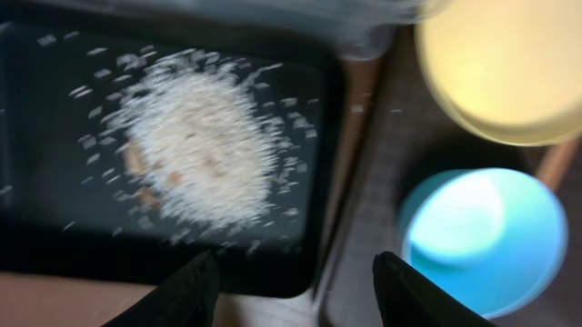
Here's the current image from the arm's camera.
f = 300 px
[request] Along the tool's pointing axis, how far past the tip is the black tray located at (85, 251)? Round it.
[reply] 5 inches
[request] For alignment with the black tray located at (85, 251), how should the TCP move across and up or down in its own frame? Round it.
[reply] Left: 7 inches, down: 4 inches
